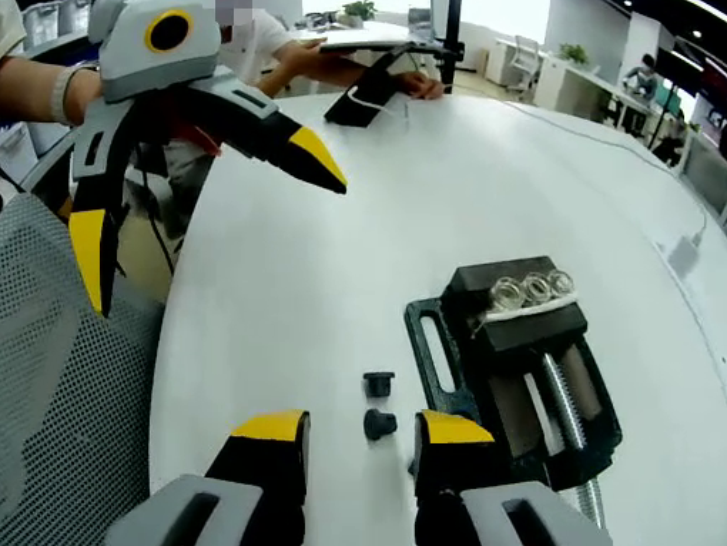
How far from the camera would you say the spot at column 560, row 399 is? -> 13.2 centimeters
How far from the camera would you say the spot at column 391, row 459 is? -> 14.4 centimeters
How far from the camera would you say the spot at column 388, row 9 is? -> 277.5 centimeters
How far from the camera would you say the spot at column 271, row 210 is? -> 27.8 centimeters
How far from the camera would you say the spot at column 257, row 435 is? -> 8.2 centimeters
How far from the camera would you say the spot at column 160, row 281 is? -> 112.9 centimeters
